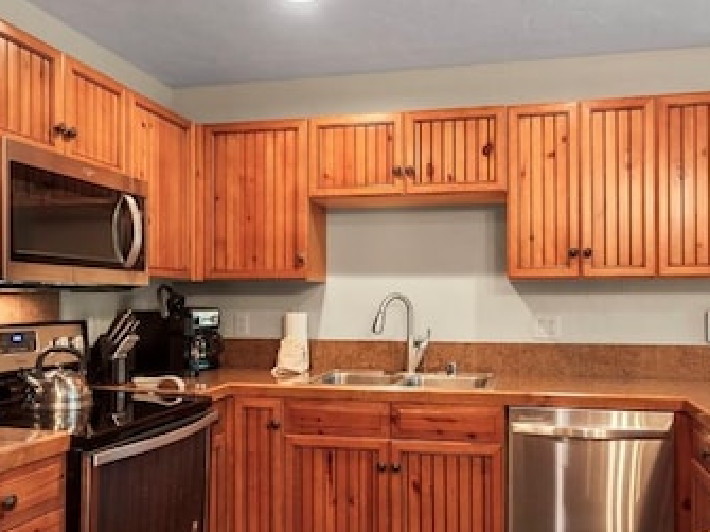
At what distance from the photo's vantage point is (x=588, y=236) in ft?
9.32

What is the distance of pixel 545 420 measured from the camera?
8.11 feet

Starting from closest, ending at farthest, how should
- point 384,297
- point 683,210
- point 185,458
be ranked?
point 185,458
point 683,210
point 384,297

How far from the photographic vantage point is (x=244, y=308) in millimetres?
3480

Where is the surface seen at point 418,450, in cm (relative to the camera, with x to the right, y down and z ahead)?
(26, 76, 260)

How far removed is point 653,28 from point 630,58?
29cm

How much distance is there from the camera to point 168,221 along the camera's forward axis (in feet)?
10.00

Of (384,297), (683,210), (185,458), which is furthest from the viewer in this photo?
(384,297)

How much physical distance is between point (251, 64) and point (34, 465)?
2.14 meters

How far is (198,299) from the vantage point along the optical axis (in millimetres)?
3566

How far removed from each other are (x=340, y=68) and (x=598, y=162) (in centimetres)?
131

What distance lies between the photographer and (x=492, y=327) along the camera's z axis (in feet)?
10.3

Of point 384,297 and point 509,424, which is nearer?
point 509,424

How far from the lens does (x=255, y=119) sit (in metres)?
3.44

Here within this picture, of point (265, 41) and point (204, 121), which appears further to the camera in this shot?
point (204, 121)

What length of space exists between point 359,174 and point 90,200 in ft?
3.92

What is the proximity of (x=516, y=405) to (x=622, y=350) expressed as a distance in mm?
767

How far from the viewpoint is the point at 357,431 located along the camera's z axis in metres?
2.67

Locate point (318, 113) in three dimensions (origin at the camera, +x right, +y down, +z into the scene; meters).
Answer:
(-0.18, -0.77, 3.37)

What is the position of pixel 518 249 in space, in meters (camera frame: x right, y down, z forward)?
(0.74, -0.07, 2.91)

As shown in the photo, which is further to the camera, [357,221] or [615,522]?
[357,221]

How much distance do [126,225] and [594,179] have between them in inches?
77.4

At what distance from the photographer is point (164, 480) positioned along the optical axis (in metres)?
2.16
